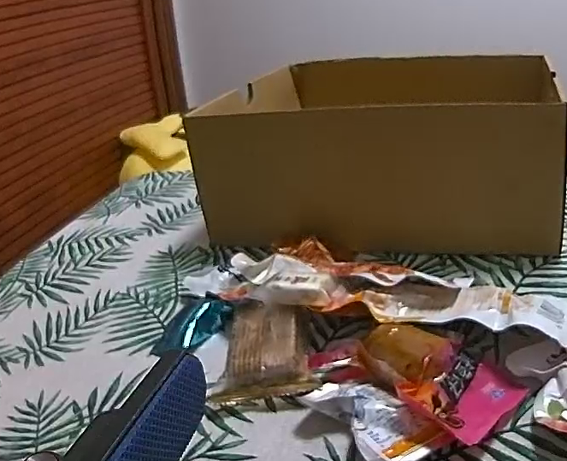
**How far does the camera sit from the spot at pixel (312, 293) in m? Reply in plain English.**
The camera is separated from the spot at pixel (312, 293) by 0.322m.

**How far does the camera sit from the spot at pixel (219, 167) in m? Reply in plain English.**
The camera is separated from the spot at pixel (219, 167) by 0.441m.

**How far does the camera sit from the spot at pixel (76, 381) in m? Reply in plain English.**
The camera is separated from the spot at pixel (76, 381) by 0.336m.

**How far does the camera sit from the spot at pixel (436, 377) in m? Reply in plain English.**
The camera is separated from the spot at pixel (436, 377) by 0.249m.

**How far does the camera sit from the spot at pixel (481, 234) in m? Reply in plain English.**
The camera is separated from the spot at pixel (481, 234) by 0.379m.

